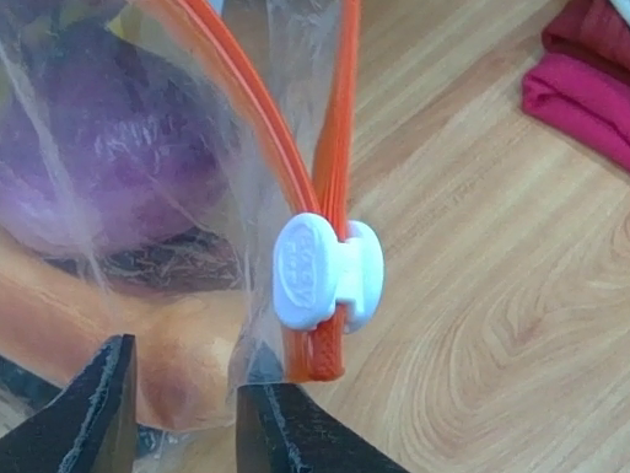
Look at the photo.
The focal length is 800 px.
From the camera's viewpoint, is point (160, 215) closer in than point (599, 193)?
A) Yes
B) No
A
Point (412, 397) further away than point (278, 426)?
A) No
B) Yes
B
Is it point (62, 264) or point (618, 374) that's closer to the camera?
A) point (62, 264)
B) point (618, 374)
A
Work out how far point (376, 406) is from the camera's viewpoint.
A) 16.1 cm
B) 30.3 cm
B
